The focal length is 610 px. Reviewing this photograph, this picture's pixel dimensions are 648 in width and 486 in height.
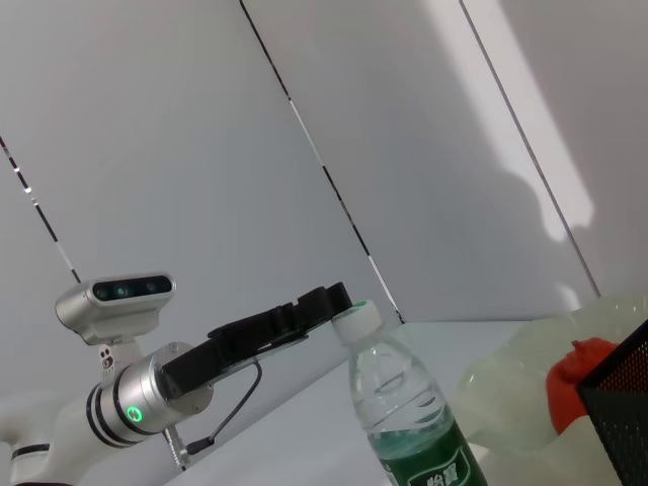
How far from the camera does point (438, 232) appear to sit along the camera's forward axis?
83.1 cm

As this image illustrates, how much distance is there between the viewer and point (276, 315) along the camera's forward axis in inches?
15.75

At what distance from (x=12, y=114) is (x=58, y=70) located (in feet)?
0.28

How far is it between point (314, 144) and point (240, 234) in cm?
19.0

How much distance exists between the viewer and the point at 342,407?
78.8 centimetres

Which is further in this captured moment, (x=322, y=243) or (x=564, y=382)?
(x=322, y=243)

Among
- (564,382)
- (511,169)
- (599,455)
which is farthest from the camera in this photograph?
(511,169)

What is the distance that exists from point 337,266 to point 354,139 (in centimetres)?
21.8

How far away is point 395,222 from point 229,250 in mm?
255

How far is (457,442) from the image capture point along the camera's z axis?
404 millimetres

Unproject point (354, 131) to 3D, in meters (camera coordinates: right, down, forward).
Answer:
(0.034, -0.163, 0.881)

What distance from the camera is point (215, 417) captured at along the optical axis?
91.7cm

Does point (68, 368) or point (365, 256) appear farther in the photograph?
point (365, 256)

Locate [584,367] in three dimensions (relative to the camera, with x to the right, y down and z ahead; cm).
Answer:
(18.5, 8.9, 45.0)

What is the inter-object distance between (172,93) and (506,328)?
0.58 meters

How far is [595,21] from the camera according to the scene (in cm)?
51.5

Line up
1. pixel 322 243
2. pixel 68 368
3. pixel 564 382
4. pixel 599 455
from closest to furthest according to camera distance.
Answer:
1. pixel 599 455
2. pixel 564 382
3. pixel 68 368
4. pixel 322 243

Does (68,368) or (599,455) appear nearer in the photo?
(599,455)

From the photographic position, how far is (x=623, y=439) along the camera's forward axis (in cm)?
31.0

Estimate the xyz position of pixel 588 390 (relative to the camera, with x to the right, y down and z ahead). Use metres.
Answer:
(0.130, 0.074, 0.312)

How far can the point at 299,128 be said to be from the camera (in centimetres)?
98.2

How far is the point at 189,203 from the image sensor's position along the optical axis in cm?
91.3

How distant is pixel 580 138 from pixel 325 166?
478 mm
